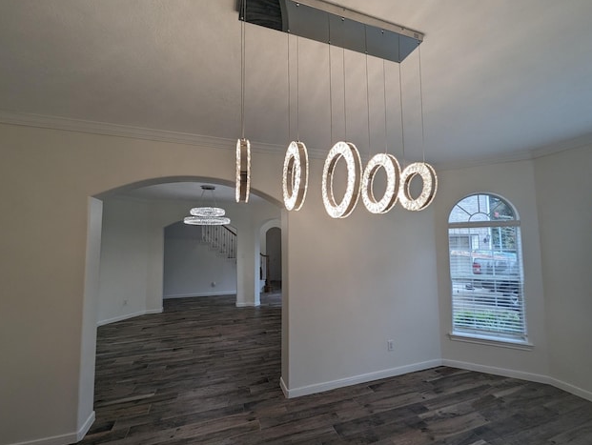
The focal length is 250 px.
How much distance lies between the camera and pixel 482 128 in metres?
2.64

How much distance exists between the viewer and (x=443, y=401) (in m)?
2.85

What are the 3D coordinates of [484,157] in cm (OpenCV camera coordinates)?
(265, -91, 351)

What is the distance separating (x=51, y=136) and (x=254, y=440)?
3.36 m

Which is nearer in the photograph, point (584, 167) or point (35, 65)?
point (35, 65)

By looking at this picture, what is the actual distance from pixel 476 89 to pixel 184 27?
6.84ft

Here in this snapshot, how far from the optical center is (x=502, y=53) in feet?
5.16

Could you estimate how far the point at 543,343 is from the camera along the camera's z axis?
10.5 ft

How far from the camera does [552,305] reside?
3153mm

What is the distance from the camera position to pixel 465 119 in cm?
246

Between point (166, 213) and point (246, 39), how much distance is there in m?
6.73

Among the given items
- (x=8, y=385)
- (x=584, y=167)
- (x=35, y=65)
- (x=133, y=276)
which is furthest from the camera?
(x=133, y=276)

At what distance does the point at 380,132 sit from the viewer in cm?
275

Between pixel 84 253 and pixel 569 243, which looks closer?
pixel 84 253

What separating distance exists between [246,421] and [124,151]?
2990mm

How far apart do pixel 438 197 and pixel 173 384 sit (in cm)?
456

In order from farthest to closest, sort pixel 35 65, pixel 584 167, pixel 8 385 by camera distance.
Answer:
pixel 584 167 > pixel 8 385 > pixel 35 65

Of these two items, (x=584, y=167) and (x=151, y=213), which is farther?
(x=151, y=213)

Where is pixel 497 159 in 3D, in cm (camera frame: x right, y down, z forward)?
(281, -88, 349)

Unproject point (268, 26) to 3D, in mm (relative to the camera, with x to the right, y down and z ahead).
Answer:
(-148, -1057, 1361)

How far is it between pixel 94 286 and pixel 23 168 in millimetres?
1244

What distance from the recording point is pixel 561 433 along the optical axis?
2.38 metres

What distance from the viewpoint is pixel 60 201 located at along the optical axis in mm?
2379
